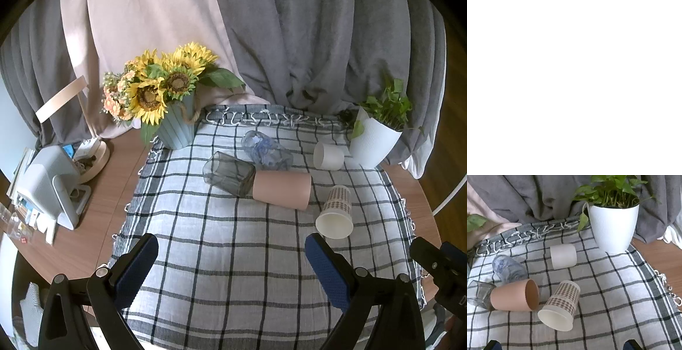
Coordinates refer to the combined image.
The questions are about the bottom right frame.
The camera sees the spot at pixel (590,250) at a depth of 47.9 cm.
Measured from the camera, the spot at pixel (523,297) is 30.6 cm away.
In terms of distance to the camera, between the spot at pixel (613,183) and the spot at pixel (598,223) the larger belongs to the spot at pixel (598,223).
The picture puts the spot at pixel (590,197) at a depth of 34.8 cm.
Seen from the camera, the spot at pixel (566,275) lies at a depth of 42.0 cm.
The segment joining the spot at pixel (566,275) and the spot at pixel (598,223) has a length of 16.3 cm.
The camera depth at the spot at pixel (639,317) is 30.6 cm.
